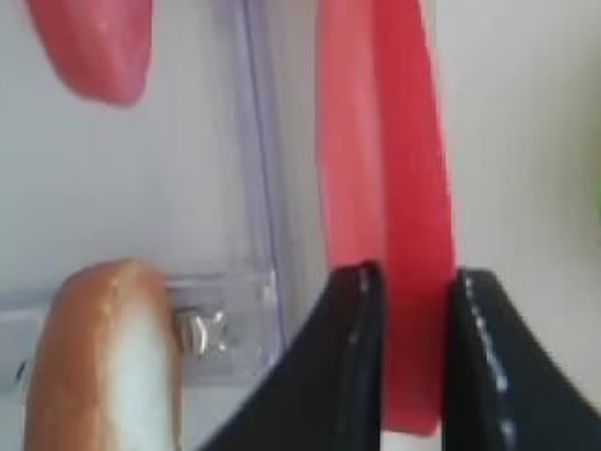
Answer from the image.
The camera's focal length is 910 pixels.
Which is nearest the camera out of the point at 452,55 and the point at 371,154?
Answer:
The point at 371,154 is nearer the lens.
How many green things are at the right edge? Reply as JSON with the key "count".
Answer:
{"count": 1}
I need to know: is the spot at 384,158 nearer the camera than the point at 8,433 is?
Answer:
Yes.
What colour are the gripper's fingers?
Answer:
The gripper's fingers are black.
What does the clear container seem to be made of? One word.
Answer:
Plastic
Length of the straight line joining the point at 285,68 and the spot at 384,158? No need to be exact.
Answer:
Just about 15 cm.
